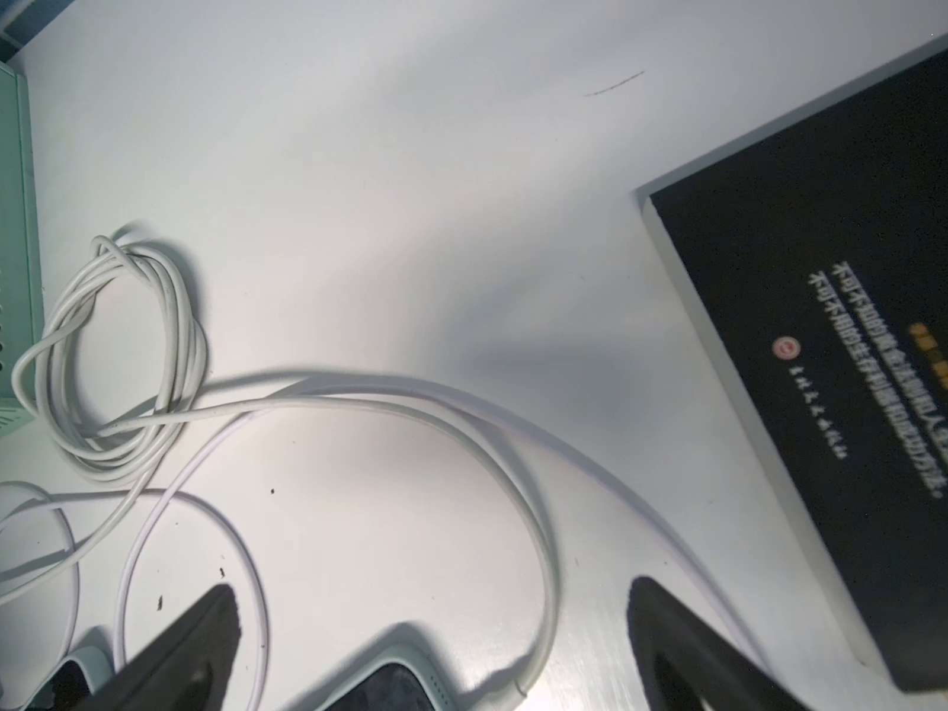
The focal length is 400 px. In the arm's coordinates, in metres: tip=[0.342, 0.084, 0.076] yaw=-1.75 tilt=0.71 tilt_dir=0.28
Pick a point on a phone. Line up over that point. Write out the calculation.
Phone: at (394, 682)
Going straight down, the gripper lands at: (486, 536)
Gap right in the picture ~ -0.034 m
Gap up in the picture ~ -0.051 m
Picture right, in the arm's axes = (cos(yaw), sin(yaw)) = (cos(-1.75), sin(-1.75)) = (-0.178, -0.984)
Picture up, in the arm's axes = (-sin(yaw), cos(yaw)) = (0.984, -0.178)
Move = gap right * picture right + gap up * picture up = -0.034 * (-0.178, -0.984) + (-0.051) * (0.984, -0.178) = (-0.044, 0.043) m
New position = tip + move = (0.342, 0.084) + (-0.044, 0.043) = (0.298, 0.127) m
Distance to move = sqrt((-0.044)**2 + 0.043**2) = 0.062 m
Lined up already (within 0.02 m)? 0.062 >= 0.02, so no
